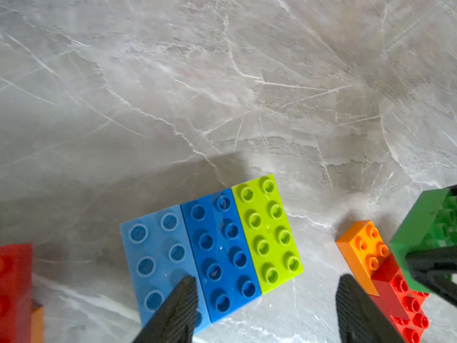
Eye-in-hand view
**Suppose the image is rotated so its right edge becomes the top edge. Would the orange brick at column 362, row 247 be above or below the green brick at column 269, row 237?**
above

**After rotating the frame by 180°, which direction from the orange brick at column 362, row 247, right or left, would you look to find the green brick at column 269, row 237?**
right

